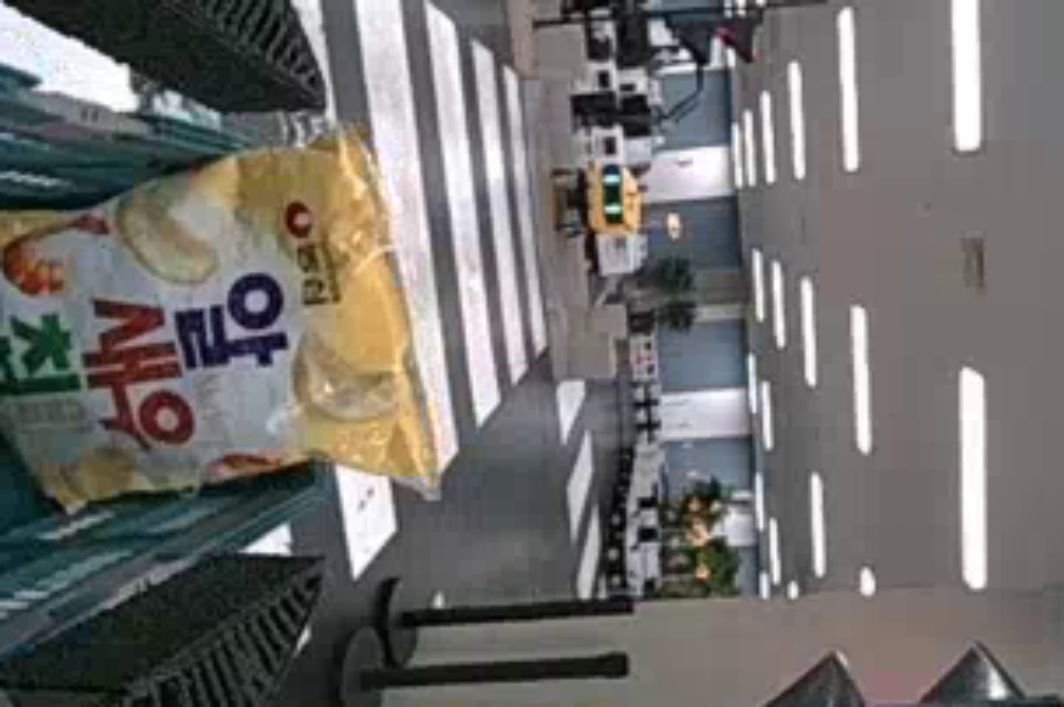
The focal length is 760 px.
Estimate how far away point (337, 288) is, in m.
0.360
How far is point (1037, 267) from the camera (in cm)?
326.4
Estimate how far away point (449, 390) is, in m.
3.708
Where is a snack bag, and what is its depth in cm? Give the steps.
Location: (194, 348)
Edges: (160, 180), (218, 479)
Span in the image = sqrt((218 - 160)^2 + (479 - 180)^2) = 305 px
Physical span ≈ 15.2 cm
Depth = focal length * physical span / span in the image = 760 * 15.2 / 305 = 37.9 cm
